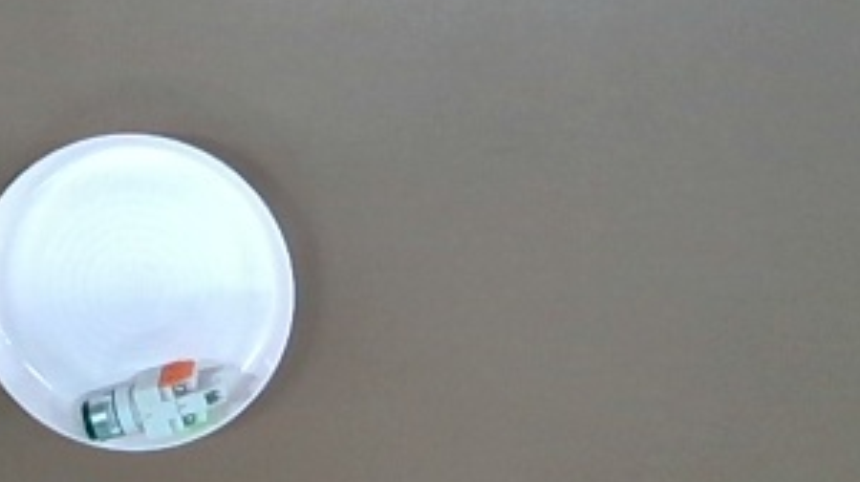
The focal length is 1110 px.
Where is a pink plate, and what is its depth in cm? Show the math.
Pixel: (113, 251)
Edges: (133, 136), (133, 451)
Size in pixels = 451 − 136 = 315 px
True size ≈ 17.9 cm
Distance from the camera = focal length × true size ÷ size in pixels = 1110 × 17.9 ÷ 315 = 63.1 cm
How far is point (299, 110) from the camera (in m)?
0.631
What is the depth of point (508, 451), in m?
0.655
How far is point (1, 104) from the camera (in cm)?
63.4
